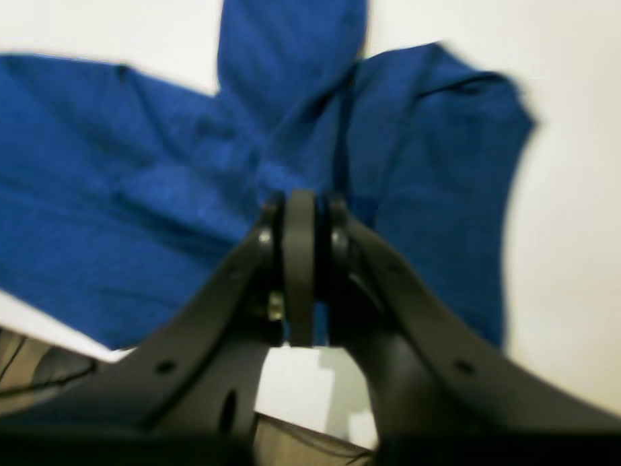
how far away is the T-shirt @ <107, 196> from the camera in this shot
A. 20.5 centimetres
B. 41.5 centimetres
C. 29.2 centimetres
C
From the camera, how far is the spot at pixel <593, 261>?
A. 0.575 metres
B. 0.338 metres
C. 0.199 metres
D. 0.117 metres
C
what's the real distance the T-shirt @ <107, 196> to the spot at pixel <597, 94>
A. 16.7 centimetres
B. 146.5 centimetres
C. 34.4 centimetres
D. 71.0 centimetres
C
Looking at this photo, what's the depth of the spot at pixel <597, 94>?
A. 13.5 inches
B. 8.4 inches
B
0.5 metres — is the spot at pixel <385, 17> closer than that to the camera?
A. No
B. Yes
B
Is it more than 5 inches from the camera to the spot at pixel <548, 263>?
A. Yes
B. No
A
